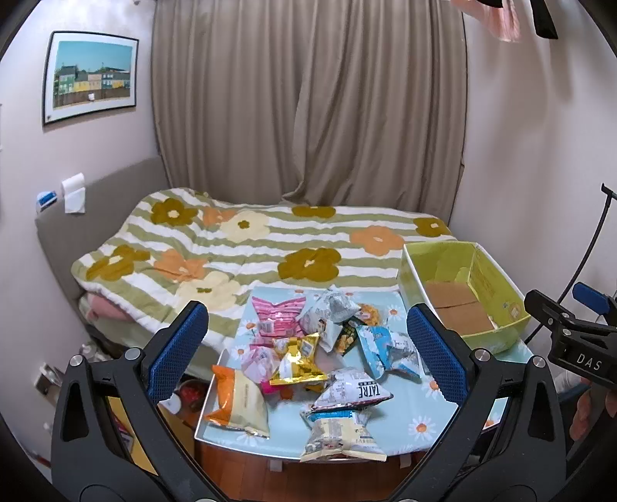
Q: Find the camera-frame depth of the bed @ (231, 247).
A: 1.130 meters
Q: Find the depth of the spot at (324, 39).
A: 1.087 meters
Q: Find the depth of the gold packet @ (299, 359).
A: 0.344 meters
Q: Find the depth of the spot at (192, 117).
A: 1.388 meters
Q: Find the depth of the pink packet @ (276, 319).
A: 0.441 meters
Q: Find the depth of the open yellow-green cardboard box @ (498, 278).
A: 0.461 meters
